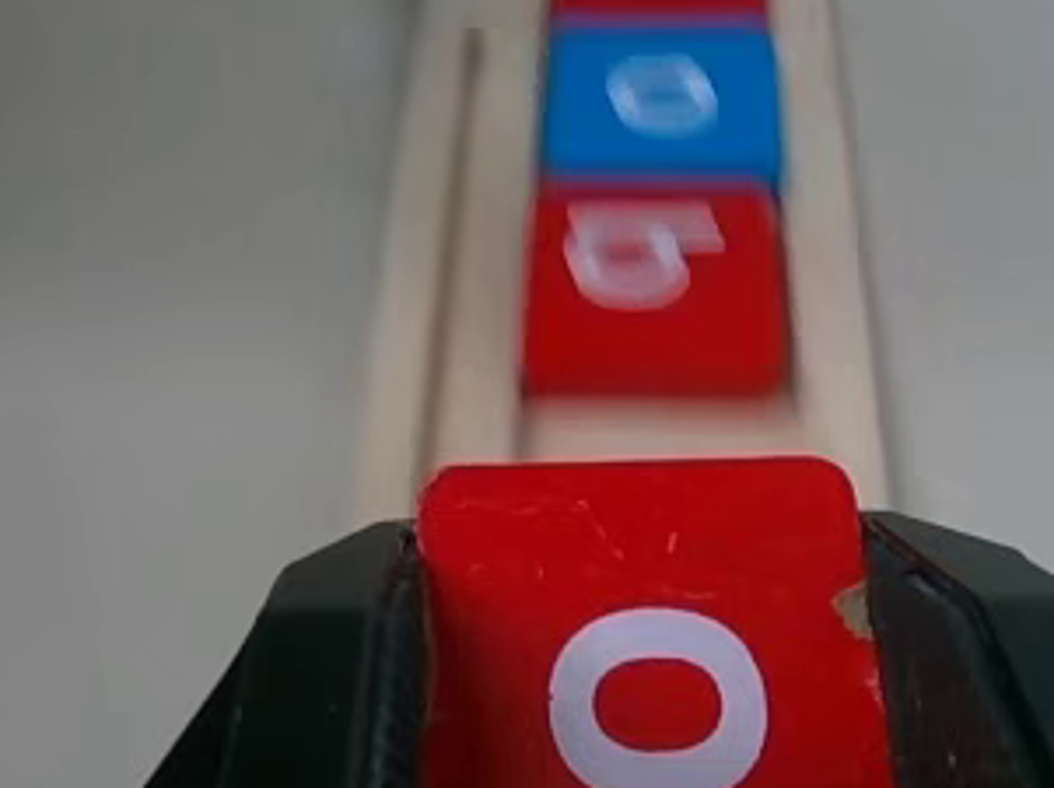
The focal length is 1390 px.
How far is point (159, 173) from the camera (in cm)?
20.0
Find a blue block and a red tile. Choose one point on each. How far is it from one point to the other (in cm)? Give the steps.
Blue block: pixel (642, 103), depth ~ 19.0 cm
Red tile: pixel (656, 719), depth ~ 9.0 cm
Difference across the image ~ 6.4 cm
Depth difference = 19.0 - 9.0 = 10.0 cm
Distance = sqrt(difference across the image**2 + depth difference**2) = sqrt(6.4**2 + 10.0**2) = 11.9 cm
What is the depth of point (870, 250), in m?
0.184
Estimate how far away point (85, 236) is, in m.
0.193
